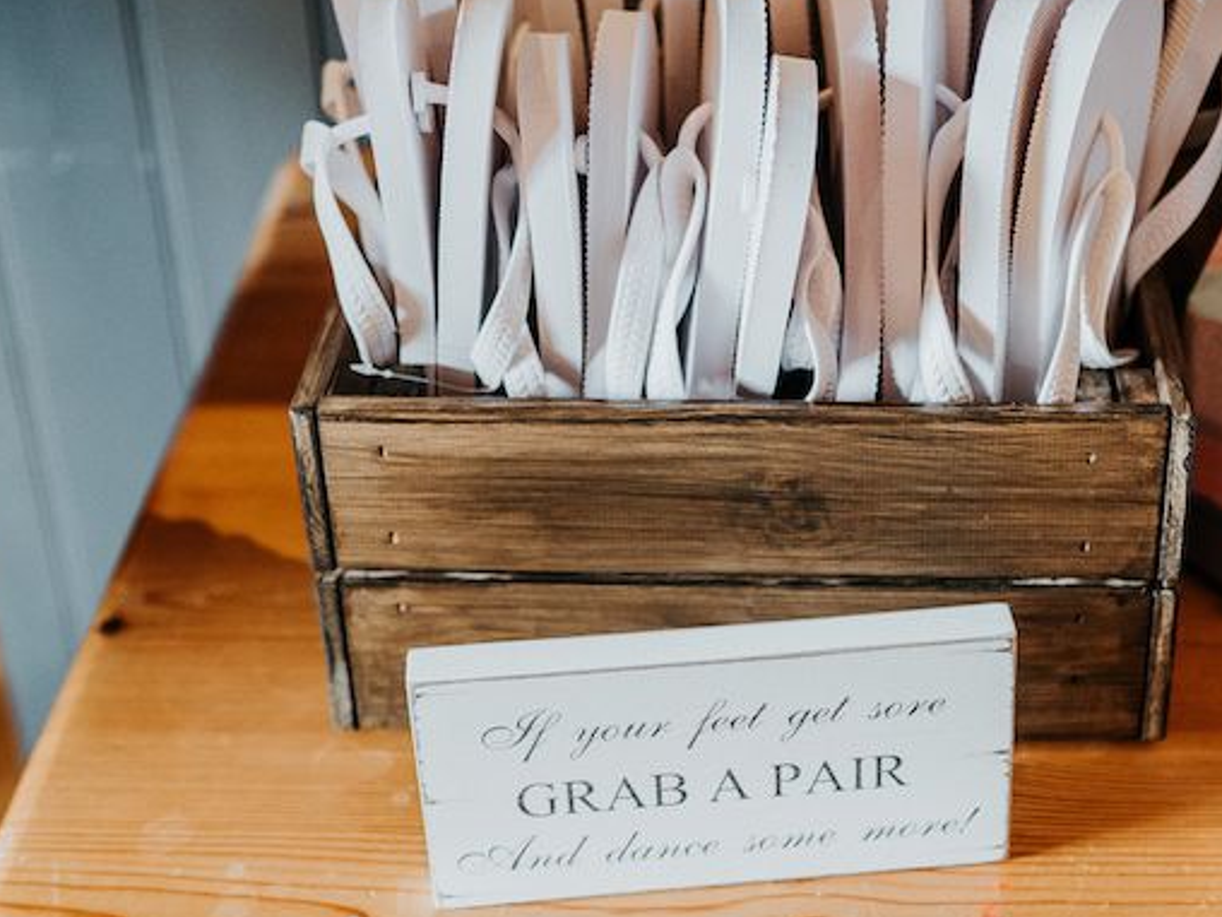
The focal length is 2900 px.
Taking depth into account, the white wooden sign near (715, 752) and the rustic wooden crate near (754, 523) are eight centimetres apart.
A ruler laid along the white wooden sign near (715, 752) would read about twenty centimetres.
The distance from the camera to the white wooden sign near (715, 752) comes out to ninety-seven centimetres.
